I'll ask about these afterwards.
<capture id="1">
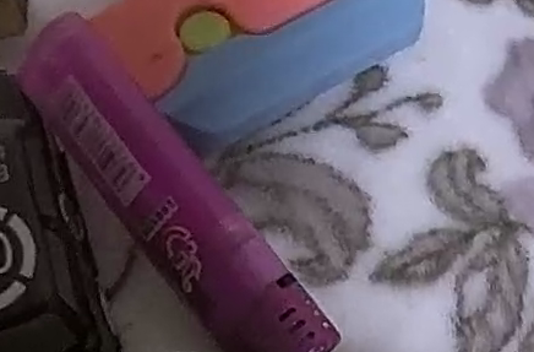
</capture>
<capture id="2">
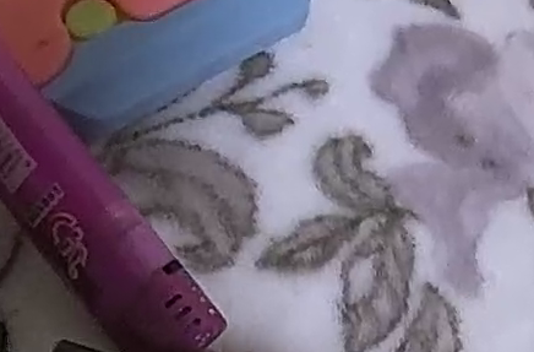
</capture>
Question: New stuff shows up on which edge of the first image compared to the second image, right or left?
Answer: left

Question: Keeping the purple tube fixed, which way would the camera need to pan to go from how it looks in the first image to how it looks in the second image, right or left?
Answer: right

